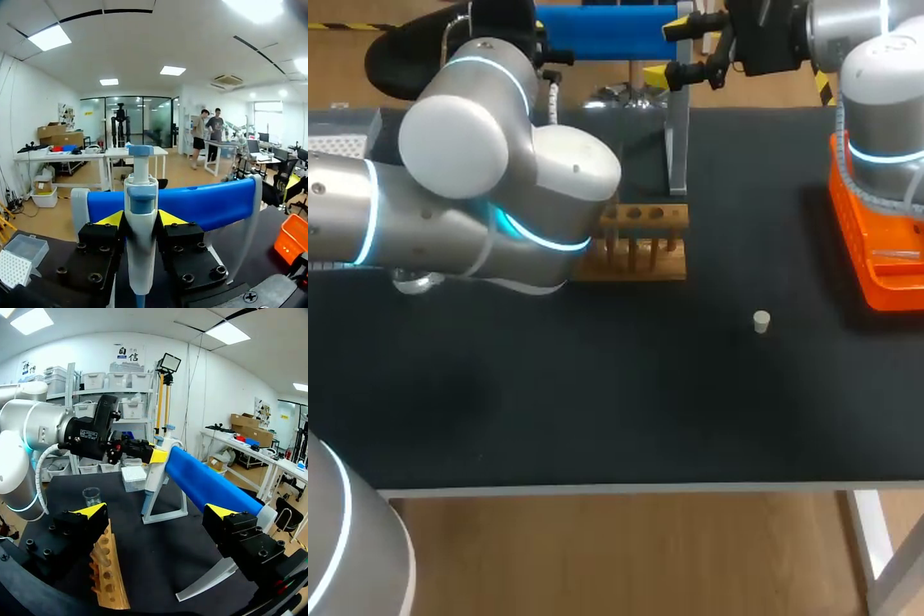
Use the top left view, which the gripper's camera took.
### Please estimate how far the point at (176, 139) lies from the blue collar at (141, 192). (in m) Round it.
6.13 m.

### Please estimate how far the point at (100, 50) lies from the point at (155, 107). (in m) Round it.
3.87 m.

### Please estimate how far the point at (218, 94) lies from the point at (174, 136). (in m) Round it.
2.75 m.

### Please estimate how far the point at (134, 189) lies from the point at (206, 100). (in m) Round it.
5.20 m.

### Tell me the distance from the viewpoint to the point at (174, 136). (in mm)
6109 mm.

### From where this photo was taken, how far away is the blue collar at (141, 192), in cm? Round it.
9 cm.

